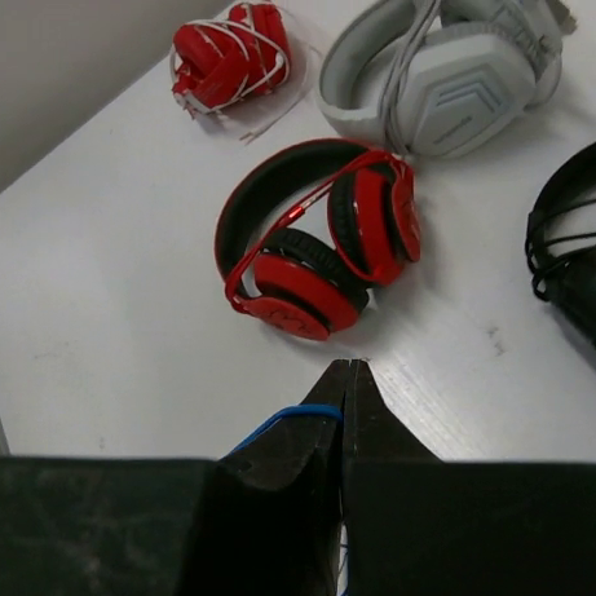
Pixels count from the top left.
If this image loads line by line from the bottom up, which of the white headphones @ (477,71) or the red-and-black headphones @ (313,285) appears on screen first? the red-and-black headphones
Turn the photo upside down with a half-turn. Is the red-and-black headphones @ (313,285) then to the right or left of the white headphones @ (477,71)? right
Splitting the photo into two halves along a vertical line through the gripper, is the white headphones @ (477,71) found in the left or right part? right
